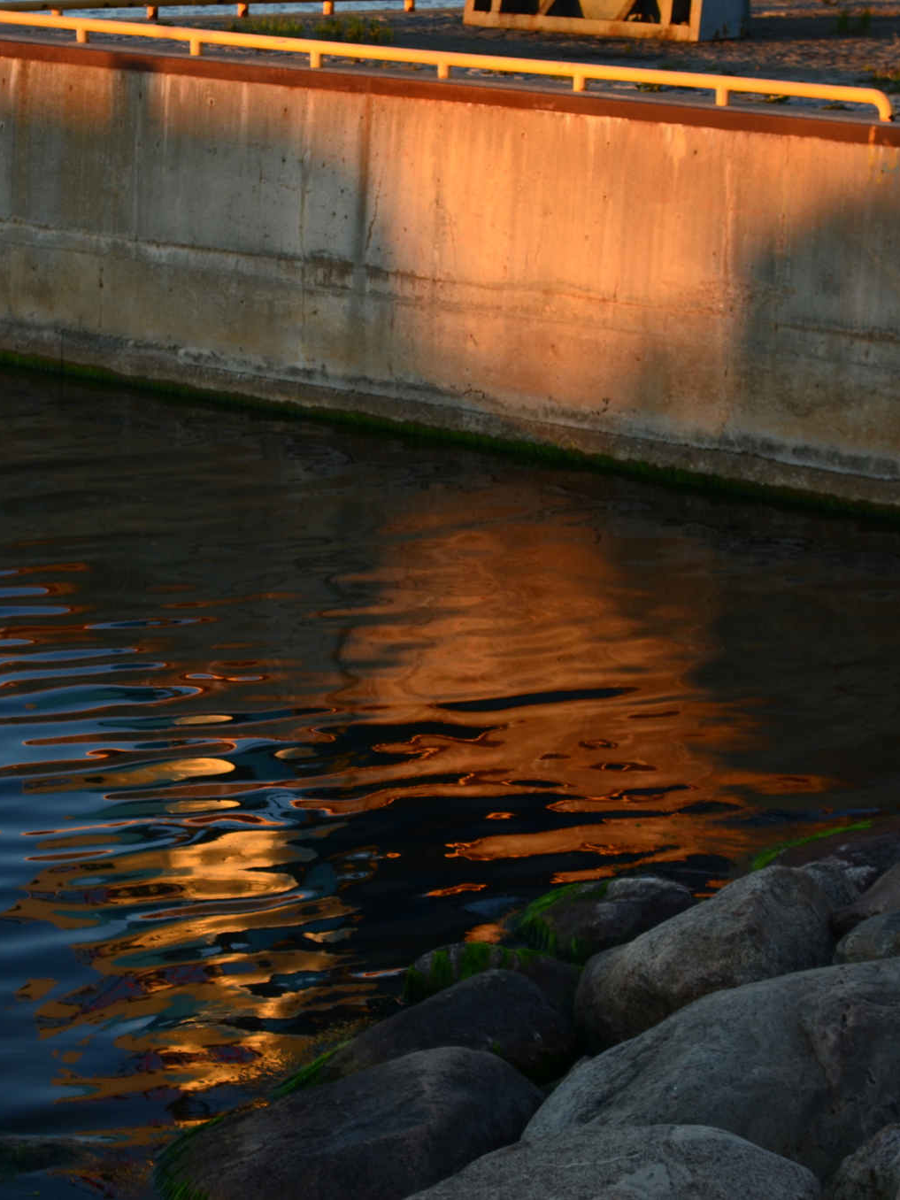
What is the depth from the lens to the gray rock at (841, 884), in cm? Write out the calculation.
Opposite edges: (797, 869), (874, 869)
Physical size across the line of sight ≈ 28.5 cm
Size in the image = 874 - 797 = 77 px
Focal length ≈ 1850 px
Distance from the camera = focal length * physical size / size in the image = 1850 * 28.5 / 77 = 684.7 cm
